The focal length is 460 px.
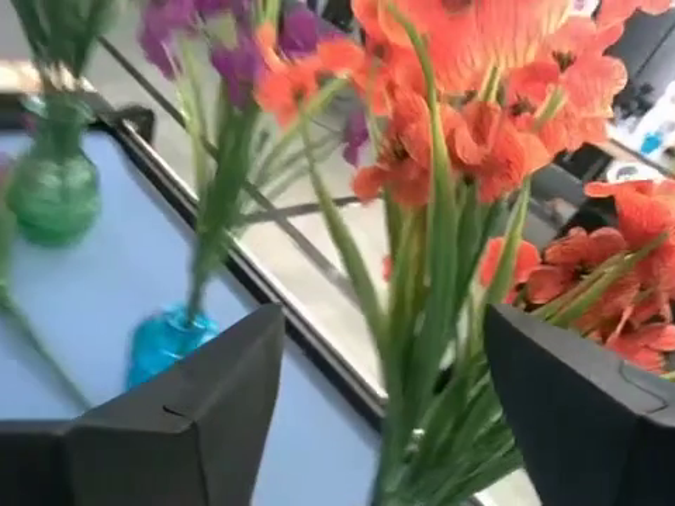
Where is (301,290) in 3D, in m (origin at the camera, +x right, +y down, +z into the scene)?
(-0.139, 0.146, 1.803)

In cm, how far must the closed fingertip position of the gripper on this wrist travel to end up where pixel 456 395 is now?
6.9

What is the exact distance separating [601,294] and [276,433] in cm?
29.5

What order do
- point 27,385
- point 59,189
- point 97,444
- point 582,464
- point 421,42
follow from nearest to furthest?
point 97,444 → point 582,464 → point 421,42 → point 27,385 → point 59,189

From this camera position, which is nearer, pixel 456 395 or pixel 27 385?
pixel 456 395

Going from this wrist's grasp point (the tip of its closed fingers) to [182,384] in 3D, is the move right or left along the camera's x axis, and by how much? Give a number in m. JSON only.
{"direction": "left", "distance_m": 0.036}

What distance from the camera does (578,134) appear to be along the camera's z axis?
0.441 feet

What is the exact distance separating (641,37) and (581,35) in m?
3.35

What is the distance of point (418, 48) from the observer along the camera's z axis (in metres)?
0.12

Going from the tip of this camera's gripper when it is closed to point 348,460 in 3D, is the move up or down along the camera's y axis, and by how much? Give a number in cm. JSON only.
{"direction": "down", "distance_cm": 15.6}

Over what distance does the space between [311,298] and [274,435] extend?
55.40 inches

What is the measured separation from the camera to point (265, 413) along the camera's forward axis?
0.09m

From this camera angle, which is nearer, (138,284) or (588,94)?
(588,94)

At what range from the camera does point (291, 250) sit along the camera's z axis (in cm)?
197.7

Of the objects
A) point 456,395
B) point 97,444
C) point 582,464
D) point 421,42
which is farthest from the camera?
point 456,395

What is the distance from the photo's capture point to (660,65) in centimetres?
258.0

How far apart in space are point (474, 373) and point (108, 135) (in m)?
0.60

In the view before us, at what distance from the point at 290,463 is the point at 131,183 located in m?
0.38

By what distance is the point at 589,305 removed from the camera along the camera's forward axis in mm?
158

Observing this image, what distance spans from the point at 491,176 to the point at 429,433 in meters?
0.10

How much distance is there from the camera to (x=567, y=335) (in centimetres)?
8.6

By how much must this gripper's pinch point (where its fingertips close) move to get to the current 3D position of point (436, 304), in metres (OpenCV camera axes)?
(0.017, -0.001, 0.034)

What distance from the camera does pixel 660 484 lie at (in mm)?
56

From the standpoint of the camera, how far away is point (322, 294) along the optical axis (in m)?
1.83

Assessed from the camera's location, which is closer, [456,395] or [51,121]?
[456,395]

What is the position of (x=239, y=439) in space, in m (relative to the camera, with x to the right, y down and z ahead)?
(-0.015, 0.029, 0.072)

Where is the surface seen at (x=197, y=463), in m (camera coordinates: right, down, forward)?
(-0.017, 0.026, 0.057)
